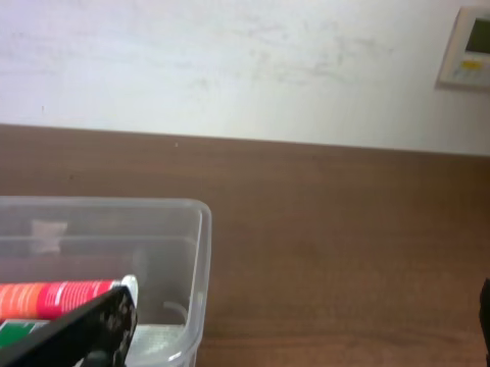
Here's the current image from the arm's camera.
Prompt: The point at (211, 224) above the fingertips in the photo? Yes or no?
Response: Yes.

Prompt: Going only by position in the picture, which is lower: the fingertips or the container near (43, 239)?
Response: The fingertips.

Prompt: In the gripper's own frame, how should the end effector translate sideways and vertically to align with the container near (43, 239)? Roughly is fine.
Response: Left: 8 inches, down: 3 inches.

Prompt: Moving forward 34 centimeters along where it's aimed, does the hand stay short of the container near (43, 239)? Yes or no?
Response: No.

